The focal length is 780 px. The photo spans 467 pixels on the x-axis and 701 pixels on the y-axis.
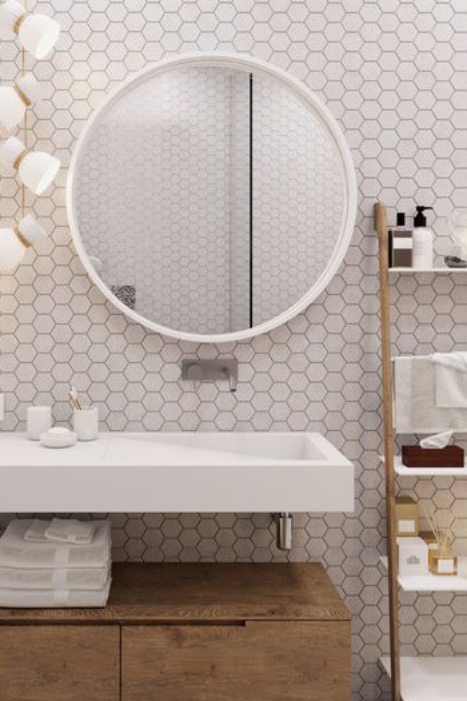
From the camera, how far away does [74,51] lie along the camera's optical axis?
245 centimetres

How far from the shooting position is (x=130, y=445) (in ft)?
7.87

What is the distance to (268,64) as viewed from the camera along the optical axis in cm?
245

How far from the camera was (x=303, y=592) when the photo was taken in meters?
2.37

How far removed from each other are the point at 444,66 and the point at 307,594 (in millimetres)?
1737

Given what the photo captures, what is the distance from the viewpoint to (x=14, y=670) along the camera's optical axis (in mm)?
2153

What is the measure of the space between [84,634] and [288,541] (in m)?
0.66

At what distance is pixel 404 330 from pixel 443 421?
319 mm

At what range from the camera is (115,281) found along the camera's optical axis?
2.47 metres

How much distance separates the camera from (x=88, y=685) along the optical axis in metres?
2.17

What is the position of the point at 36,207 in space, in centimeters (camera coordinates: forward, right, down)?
(248, -64, -47)

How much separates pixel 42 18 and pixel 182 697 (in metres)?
1.97

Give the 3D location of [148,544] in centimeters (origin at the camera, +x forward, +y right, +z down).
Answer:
(260, -28, 63)

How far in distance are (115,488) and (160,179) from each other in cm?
99

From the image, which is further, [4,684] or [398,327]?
[398,327]

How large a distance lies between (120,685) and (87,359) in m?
0.96

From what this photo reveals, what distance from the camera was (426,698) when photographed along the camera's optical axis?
245 centimetres

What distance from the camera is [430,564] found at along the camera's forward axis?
2531 mm

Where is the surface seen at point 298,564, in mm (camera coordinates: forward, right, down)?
(2604, 207, 686)

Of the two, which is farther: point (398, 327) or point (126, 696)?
point (398, 327)
